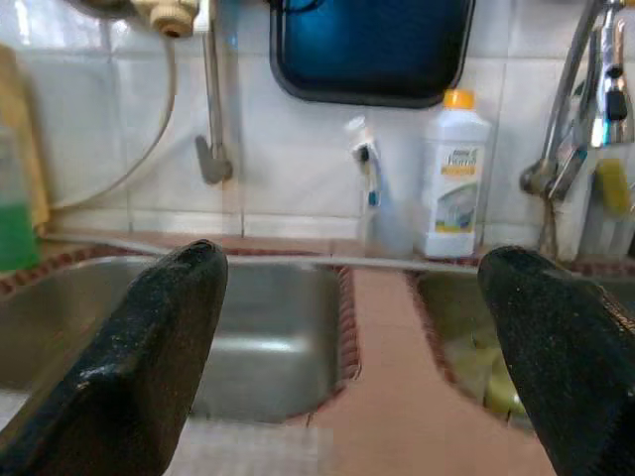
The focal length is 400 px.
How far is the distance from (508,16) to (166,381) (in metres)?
0.632

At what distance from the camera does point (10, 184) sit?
47.0cm

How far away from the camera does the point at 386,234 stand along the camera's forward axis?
1.702ft

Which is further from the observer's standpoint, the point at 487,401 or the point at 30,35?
the point at 30,35

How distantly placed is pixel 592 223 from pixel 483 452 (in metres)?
0.429

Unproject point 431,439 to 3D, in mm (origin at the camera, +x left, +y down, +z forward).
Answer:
(-71, 131, 247)

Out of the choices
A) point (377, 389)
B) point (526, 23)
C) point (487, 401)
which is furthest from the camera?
point (526, 23)

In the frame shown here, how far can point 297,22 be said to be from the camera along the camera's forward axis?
1.682 feet

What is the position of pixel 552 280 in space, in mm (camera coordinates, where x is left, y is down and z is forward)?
(-45, 9, 76)

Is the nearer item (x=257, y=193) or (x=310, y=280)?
(x=310, y=280)

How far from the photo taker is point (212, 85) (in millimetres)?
561

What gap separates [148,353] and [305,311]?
509mm

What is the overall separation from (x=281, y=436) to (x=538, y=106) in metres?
0.558

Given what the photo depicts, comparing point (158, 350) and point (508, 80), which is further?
point (508, 80)

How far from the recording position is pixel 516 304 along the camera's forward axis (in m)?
0.085

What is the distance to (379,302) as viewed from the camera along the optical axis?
428 millimetres

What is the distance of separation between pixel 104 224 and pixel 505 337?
68.7 cm

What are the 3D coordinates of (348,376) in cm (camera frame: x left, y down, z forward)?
(-2.4, 11.3, 30.8)

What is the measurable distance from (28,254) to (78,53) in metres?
0.306

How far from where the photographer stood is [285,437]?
23.1 centimetres

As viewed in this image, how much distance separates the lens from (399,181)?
1.985ft

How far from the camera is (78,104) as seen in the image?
60.4cm

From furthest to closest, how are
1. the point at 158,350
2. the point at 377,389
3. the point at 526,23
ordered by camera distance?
the point at 526,23 → the point at 377,389 → the point at 158,350
